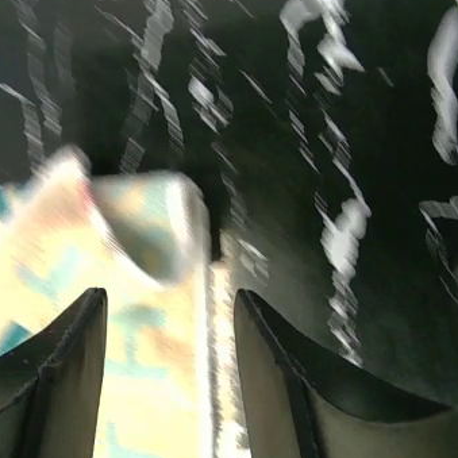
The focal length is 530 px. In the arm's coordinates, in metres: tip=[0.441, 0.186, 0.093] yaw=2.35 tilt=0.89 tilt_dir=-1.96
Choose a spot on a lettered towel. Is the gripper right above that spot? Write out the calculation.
Lettered towel: pixel (18, 251)
Spot straight below the gripper: (256, 267)
Gap right in the image ≈ -0.118 m
Gap up in the image ≈ 0.004 m
Image right, in the arm's axes = (cos(yaw), sin(yaw)) = (cos(2.35), sin(2.35)) = (-0.703, 0.711)
Image up, in the arm's axes = (-sin(yaw), cos(yaw)) = (-0.711, -0.703)
Move = gap right × image right + gap up × image up = -0.118 × (-0.703, 0.711) + 0.004 × (-0.711, -0.703) = (0.080, -0.087) m
Target = tip + move = (0.441, 0.186) + (0.080, -0.087) = (0.521, 0.099) m
Length of the move = √(0.080² + (-0.087)²) = 0.118 m
Lined up (within 0.02 m)? 0.118 ≥ 0.02, so no
